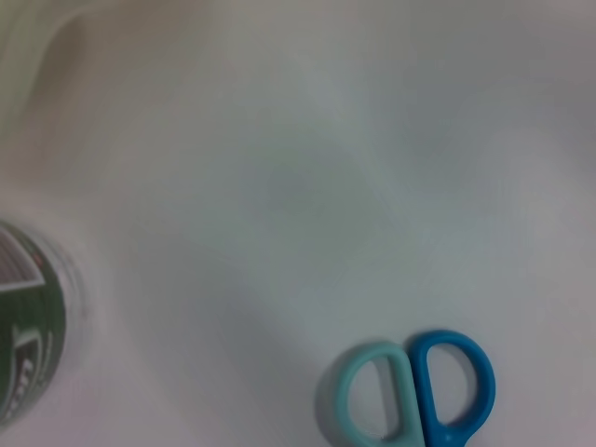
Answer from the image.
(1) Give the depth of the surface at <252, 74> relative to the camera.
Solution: 7.1 in or so.
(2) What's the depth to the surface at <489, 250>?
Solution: Estimated at 7.4 in.
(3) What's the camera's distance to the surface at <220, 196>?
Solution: Maybe 7.0 in.
